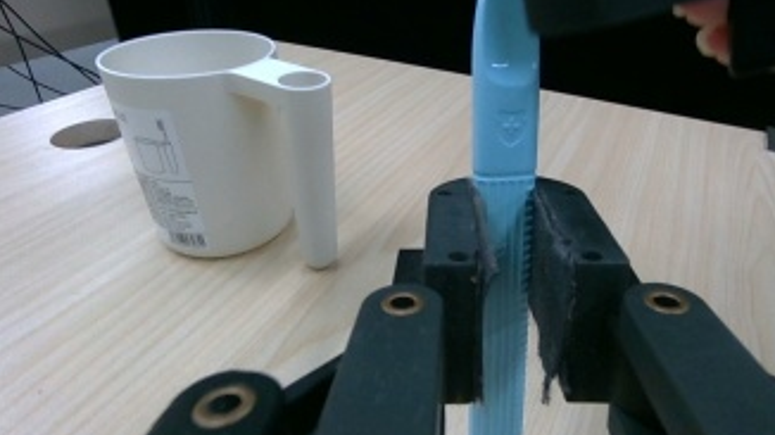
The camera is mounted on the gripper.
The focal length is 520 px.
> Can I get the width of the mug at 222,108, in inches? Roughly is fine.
Just about 4in.
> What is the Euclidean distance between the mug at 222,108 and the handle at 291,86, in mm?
Approximately 32mm.
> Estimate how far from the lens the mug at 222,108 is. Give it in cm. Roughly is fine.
Looks like 22cm.
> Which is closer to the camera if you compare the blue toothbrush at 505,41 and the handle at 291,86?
the blue toothbrush
